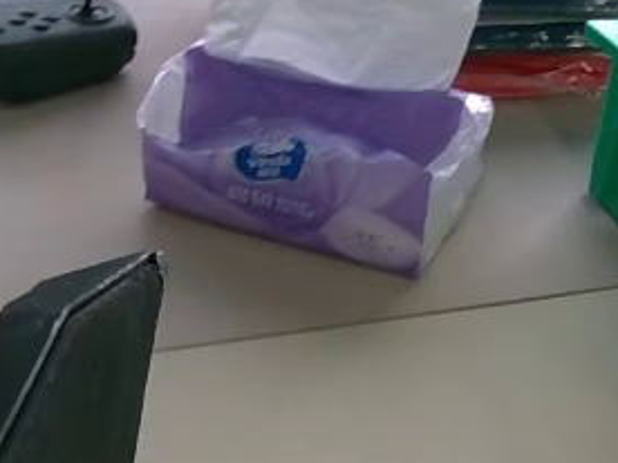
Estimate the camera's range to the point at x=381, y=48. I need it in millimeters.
Relative to the camera, the point at x=381, y=48 sits at a depth of 340 millimeters.
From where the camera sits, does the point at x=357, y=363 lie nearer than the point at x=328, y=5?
Yes.
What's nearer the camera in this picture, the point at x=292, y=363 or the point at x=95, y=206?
From the camera's viewpoint, the closer of the point at x=292, y=363 and the point at x=95, y=206 is the point at x=292, y=363.
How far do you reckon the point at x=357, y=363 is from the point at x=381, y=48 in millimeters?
A string stretched from the point at x=357, y=363 to the point at x=381, y=48 would measure 124 millimeters.
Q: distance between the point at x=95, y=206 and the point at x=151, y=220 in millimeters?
Measured point to point, the point at x=95, y=206 and the point at x=151, y=220 are 26 millimeters apart.
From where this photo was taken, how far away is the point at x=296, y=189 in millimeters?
The scene depth at the point at x=296, y=189 is 339 millimeters.
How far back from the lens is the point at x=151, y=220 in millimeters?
In this image, the depth of the point at x=151, y=220 is roughly 361 millimeters.
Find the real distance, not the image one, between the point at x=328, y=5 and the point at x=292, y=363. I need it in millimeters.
The point at x=292, y=363 lies at a distance from the point at x=328, y=5 of about 141 millimeters.
